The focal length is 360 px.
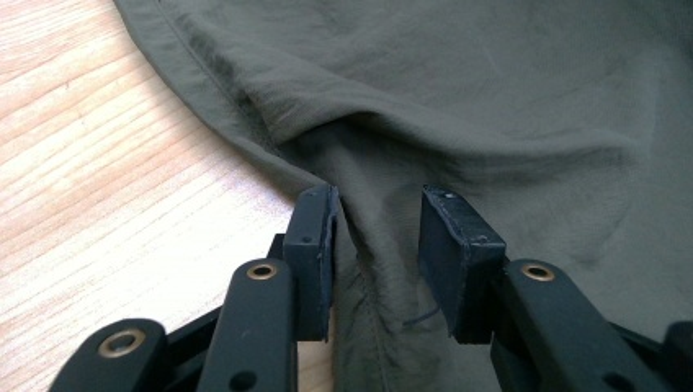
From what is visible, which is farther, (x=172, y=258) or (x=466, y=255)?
(x=172, y=258)

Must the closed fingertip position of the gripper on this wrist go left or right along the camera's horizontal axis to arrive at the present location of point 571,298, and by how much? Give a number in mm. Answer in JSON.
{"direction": "right", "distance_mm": 30}

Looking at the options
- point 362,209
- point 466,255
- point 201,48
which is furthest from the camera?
point 201,48

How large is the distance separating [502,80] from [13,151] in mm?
175

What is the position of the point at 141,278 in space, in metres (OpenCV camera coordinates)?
(-0.062, 0.025, 0.107)

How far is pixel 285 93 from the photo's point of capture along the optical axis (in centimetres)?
10.9

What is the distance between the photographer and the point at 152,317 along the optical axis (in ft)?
0.338

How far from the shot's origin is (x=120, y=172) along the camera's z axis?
4.66 inches

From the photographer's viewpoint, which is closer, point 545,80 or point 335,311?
point 335,311

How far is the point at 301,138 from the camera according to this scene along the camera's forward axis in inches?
4.28

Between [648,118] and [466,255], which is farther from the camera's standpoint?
[648,118]

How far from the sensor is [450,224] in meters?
0.079

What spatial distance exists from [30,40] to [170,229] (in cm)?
10.0

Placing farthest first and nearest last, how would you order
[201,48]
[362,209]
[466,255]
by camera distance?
[201,48] → [362,209] → [466,255]

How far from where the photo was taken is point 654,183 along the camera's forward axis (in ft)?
0.381

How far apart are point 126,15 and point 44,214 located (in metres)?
0.085

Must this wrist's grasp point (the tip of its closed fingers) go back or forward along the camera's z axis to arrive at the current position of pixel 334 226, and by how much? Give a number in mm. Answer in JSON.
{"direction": "back", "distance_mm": 22}

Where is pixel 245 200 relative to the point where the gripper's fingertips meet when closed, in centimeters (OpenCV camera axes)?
(-4.3, -0.6, 0.4)

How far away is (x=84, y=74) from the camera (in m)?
0.132

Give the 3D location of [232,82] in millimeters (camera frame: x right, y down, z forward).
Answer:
(-37, -38, 117)

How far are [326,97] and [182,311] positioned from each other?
0.077 metres

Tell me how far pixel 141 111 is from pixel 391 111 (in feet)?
0.296

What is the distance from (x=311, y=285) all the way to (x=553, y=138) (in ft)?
0.319

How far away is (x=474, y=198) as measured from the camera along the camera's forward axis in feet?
0.351

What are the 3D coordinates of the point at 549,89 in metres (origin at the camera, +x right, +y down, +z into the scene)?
(0.078, -0.041, 0.135)

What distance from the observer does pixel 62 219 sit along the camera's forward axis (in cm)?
11.1

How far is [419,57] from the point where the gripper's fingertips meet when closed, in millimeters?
66
